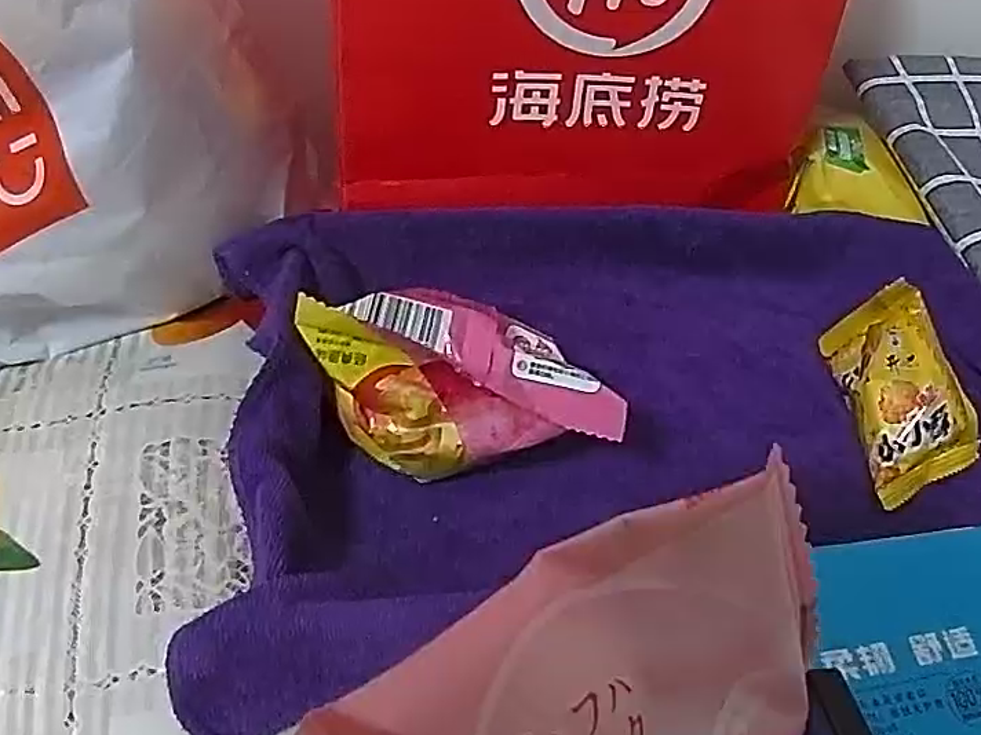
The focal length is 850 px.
**Is it untrue that the tissue pack at (938, 676) is not right of the pink-yellow packet at (442, 387)?**
yes

**If the arm carries something sideways from the pink-yellow packet at (442, 387) to the yellow packet at (904, 394), which direction does it move across the picture, left or right?**
right

**Pulled directly away from the camera, would the tissue pack at (938, 676) lead the way ahead of the yellow packet at (904, 394)?**
no

**Poking the tissue pack at (938, 676) so it moves away from the image's vertical centre line: left or right side?**
left

